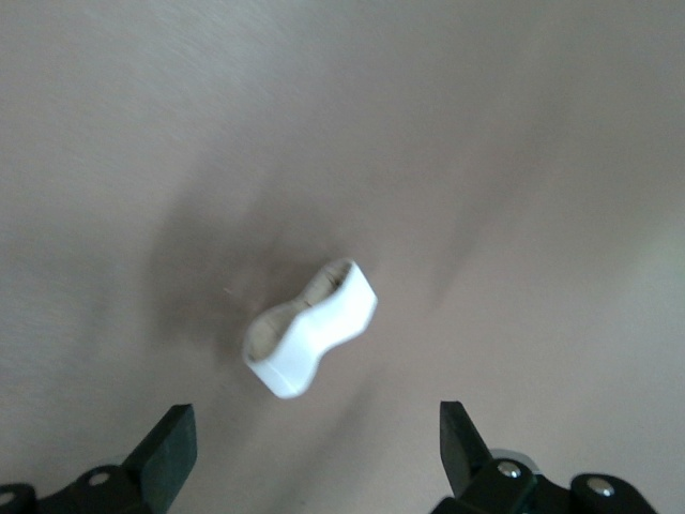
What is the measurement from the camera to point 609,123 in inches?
8.95

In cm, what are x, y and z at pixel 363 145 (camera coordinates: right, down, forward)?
(0.8, -5.0, 18.2)

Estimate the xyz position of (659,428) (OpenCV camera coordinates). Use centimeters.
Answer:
(23.8, 12.9, 31.0)

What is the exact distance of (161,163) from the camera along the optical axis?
0.16 meters

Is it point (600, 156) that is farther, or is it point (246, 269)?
point (600, 156)

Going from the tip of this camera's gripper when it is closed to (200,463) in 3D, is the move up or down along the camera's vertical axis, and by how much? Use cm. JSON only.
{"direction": "down", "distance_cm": 3.4}

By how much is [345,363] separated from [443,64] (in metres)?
0.15

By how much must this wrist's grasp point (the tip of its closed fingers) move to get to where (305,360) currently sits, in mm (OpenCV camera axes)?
(-5, -18, 6)

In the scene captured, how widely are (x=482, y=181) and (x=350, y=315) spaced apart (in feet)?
0.32

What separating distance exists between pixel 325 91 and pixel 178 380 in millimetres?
137

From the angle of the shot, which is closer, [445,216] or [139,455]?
[139,455]

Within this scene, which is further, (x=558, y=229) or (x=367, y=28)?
(x=558, y=229)

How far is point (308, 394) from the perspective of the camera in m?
0.20

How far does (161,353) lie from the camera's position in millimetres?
172

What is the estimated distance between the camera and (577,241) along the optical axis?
0.784 feet

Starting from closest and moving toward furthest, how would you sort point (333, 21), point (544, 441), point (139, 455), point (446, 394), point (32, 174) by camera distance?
1. point (139, 455)
2. point (32, 174)
3. point (333, 21)
4. point (446, 394)
5. point (544, 441)

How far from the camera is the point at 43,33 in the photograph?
0.442ft

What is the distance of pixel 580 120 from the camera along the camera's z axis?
0.22m

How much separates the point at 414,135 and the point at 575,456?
0.25 metres

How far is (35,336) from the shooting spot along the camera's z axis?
0.15 meters

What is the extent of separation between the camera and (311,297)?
181 millimetres

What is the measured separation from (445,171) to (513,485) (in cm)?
14.0

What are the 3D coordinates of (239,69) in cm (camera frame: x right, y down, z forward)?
(-4.1, -7.3, 15.8)

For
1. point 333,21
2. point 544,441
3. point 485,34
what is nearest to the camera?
point 333,21

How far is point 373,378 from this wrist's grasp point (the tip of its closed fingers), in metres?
0.05

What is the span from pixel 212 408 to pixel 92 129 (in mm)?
124

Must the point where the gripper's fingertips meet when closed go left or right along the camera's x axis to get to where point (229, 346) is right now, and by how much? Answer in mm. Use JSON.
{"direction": "left", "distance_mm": 40}
